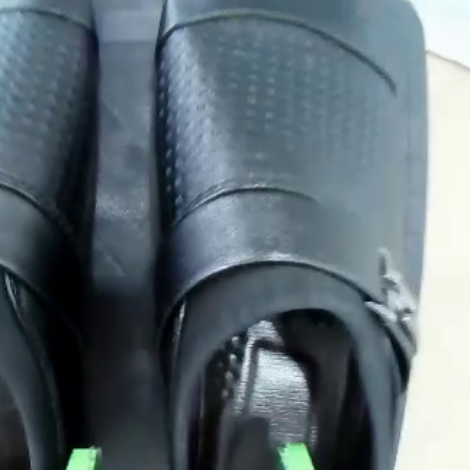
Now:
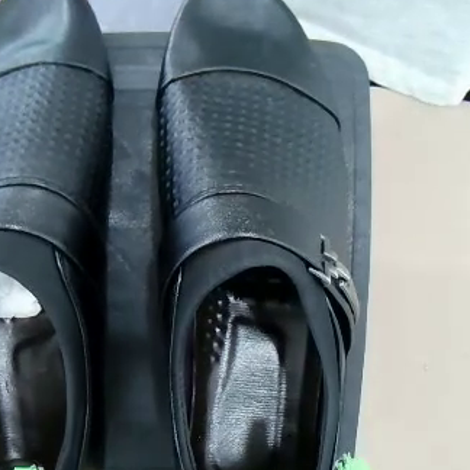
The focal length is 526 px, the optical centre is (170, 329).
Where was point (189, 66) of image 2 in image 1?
[199, 8]
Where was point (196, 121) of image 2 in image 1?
[209, 81]
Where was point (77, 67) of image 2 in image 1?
[49, 13]
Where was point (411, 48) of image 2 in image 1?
[457, 4]
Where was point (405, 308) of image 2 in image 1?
[449, 307]
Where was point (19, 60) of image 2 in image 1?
out of view
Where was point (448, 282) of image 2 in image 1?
out of view
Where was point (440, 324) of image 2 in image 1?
out of view
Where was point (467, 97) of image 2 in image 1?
out of view
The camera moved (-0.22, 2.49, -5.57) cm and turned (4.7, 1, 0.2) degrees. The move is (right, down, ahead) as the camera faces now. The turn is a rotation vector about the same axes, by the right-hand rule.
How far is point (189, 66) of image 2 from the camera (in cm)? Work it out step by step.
In image 1: (199, 8)
Lens distortion: too large to triangulate
Depth ≈ 20.1 cm
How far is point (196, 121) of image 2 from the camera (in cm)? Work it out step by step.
In image 1: (209, 81)
Lens distortion: too large to triangulate
Depth ≈ 19.3 cm
